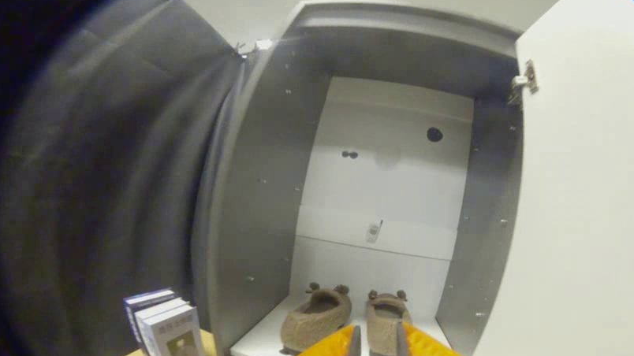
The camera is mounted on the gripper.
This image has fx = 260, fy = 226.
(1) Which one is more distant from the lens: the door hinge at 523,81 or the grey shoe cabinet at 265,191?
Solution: the grey shoe cabinet
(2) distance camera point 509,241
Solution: 0.247 m
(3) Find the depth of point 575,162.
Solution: 0.141 m
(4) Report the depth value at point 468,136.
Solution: 0.538 m
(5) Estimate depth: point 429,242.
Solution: 0.507 m
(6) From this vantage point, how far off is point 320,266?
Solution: 0.557 m
